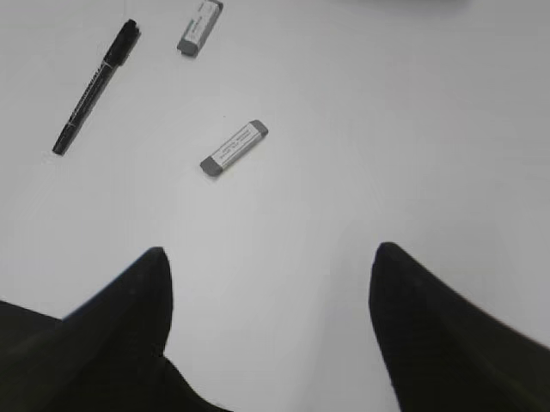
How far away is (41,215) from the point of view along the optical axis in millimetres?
350

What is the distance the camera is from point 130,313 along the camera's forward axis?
9.0 centimetres

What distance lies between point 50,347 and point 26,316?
0.31 m

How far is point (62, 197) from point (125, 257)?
0.08 m

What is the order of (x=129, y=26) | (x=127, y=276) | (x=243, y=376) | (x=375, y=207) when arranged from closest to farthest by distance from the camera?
1. (x=127, y=276)
2. (x=243, y=376)
3. (x=375, y=207)
4. (x=129, y=26)

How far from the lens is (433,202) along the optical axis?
1.125ft

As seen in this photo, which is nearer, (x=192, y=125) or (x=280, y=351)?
(x=280, y=351)

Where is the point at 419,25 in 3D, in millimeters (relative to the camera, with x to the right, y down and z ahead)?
(130, -150, 385)

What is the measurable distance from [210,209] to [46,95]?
182 mm

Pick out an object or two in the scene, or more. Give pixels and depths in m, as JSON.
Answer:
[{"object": "pen", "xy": [94, 85], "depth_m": 0.370}]

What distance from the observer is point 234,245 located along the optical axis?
0.34 m

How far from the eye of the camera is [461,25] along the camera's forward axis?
0.38 m

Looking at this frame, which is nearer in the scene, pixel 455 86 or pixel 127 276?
pixel 127 276

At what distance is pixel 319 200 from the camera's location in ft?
1.14

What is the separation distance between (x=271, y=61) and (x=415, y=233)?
194 mm

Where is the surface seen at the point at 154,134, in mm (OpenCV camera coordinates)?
(-106, -48, 365)

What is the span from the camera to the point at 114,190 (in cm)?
35.3

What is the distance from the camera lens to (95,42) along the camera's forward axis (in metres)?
0.39
